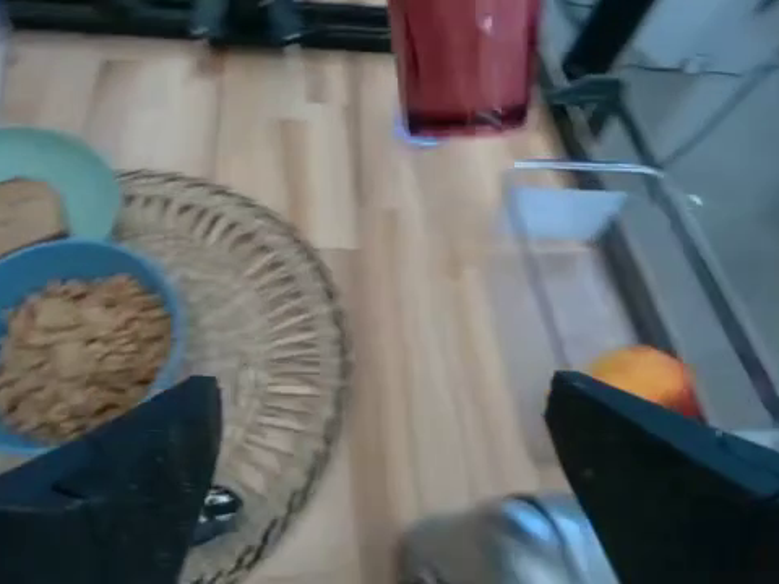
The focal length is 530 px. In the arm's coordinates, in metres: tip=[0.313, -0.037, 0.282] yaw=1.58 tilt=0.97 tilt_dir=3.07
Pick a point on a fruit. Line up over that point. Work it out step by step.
Fruit: pixel (640, 370)
Where the gripper would land: (305, 574)
Offset right in the image ≈ 0.231 m
Offset up in the image ≈ 0.127 m
Image right, in the arm's axes = (cos(yaw), sin(yaw)) = (cos(1.58), sin(1.58)) = (-0.009, 1.000)
Image up, in the arm's axes = (-sin(yaw), cos(yaw)) = (-1.000, -0.009)
Move = offset right × image right + offset up × image up = 0.231 × (-0.009, 1.000) + 0.127 × (-1.000, -0.009) = (-0.129, 0.230) m
New position = tip + move = (0.313, -0.037) + (-0.129, 0.230) = (0.184, 0.193) m
Length of the move = √((-0.129)² + 0.230²) = 0.264 m
Lined up before moving (within 0.02 m)? 0.264 ≥ 0.02, so no
